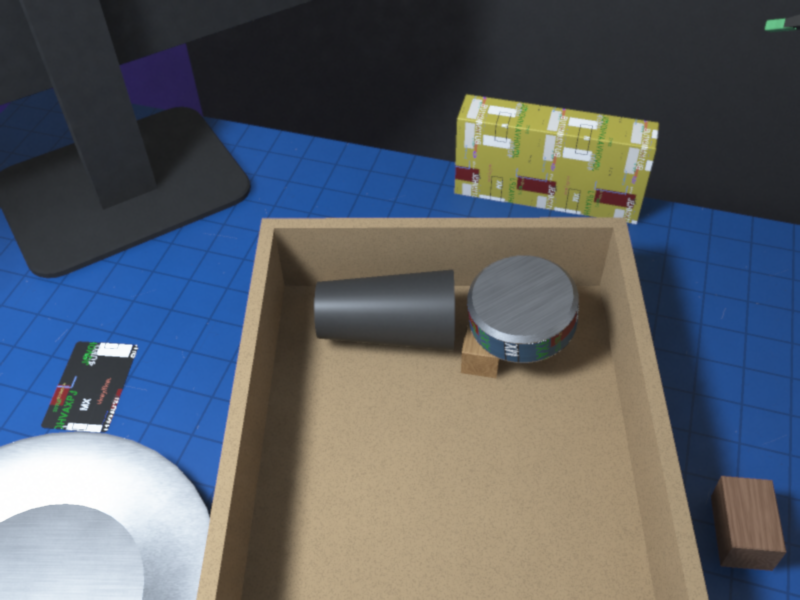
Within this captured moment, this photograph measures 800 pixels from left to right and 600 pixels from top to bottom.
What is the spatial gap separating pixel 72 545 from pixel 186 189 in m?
0.364

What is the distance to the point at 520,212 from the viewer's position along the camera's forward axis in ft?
2.708

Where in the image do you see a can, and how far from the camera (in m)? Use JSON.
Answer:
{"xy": [523, 308], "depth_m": 0.656}

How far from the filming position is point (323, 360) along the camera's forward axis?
712 mm

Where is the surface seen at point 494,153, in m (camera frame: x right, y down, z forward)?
(0.087, -0.134, 0.793)

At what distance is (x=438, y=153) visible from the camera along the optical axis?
4.368ft

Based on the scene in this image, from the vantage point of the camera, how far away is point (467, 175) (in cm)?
82.2

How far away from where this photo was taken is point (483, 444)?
0.658 metres

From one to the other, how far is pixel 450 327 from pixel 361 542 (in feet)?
0.574

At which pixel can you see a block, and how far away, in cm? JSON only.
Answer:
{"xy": [747, 523], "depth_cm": 58.1}

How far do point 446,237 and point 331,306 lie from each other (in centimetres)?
11.5

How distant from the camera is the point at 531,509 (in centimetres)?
62.2

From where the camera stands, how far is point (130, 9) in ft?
2.420

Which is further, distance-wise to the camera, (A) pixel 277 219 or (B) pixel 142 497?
(A) pixel 277 219

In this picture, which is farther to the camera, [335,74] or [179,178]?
[335,74]

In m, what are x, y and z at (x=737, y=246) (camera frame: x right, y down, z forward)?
(0.308, -0.049, 0.791)

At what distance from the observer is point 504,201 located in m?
0.834

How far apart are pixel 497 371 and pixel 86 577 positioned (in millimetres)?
340

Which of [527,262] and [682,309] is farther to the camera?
[682,309]
